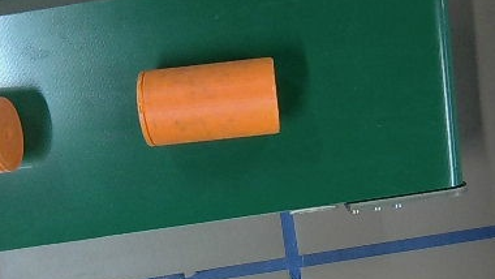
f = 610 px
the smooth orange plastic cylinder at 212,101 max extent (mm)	81
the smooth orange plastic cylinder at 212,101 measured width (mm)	46
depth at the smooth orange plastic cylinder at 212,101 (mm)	354
